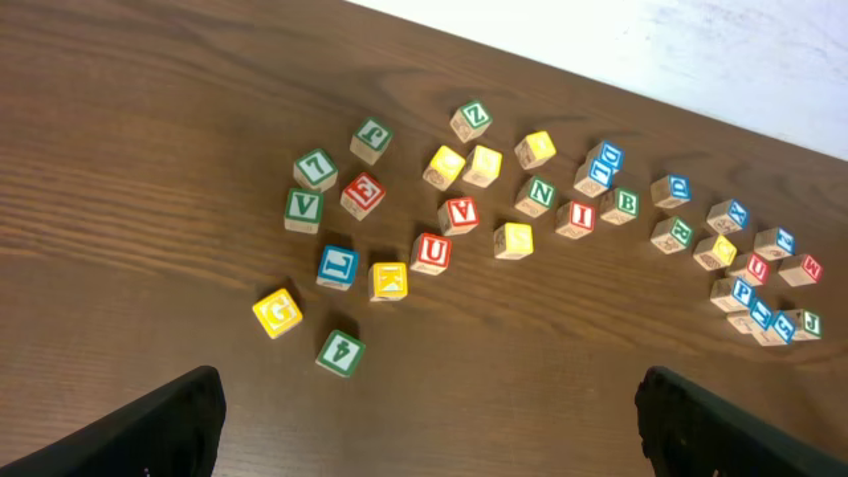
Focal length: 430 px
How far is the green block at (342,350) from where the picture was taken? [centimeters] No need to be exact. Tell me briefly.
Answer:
36 cm or so.
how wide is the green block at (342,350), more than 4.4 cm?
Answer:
No
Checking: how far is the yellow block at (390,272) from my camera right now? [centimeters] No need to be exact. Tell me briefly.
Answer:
I'd estimate 39 cm.
